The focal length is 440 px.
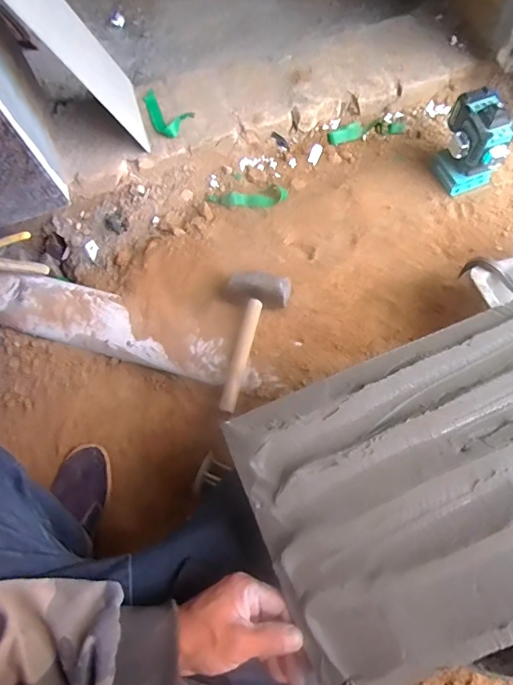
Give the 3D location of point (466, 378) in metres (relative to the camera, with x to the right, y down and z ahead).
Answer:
(0.206, 0.035, 0.434)

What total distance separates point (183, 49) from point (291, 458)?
109.6 cm

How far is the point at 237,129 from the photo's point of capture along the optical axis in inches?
38.66

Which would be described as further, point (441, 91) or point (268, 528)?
point (441, 91)

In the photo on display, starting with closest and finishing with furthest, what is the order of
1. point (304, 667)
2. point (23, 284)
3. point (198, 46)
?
point (304, 667) → point (23, 284) → point (198, 46)

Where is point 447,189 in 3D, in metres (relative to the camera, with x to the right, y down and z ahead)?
(0.410, -0.327, 0.947)

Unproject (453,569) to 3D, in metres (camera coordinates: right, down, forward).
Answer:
(0.175, 0.201, 0.393)

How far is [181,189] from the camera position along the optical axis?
1000 mm

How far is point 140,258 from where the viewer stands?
3.005ft

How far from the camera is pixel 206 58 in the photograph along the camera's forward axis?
3.478 feet

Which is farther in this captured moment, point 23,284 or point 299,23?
point 299,23

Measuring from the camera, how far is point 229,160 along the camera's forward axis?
101.0cm

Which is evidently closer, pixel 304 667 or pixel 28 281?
pixel 304 667

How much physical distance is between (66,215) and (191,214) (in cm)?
27.6

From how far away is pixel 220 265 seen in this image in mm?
919

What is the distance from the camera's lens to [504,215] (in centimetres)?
94.5

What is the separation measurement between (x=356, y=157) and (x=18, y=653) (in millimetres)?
1045

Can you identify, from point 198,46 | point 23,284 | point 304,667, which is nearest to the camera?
point 304,667

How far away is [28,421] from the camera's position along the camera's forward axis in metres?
0.871

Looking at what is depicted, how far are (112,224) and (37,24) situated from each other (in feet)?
1.180

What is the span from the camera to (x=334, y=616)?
1.285 feet

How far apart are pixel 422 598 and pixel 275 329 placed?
0.538 metres

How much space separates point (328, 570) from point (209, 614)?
0.113 metres
